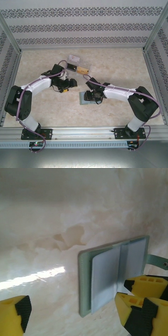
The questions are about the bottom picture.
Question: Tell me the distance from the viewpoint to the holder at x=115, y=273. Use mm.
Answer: Approx. 220 mm.

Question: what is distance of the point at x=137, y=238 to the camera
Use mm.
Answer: Approx. 237 mm.

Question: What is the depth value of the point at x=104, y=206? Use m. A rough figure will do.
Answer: Approx. 0.17 m.

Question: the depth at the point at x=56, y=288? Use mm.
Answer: Approx. 167 mm.

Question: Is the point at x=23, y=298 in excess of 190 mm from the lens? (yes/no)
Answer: No.

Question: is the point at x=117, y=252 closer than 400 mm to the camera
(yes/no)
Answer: Yes.

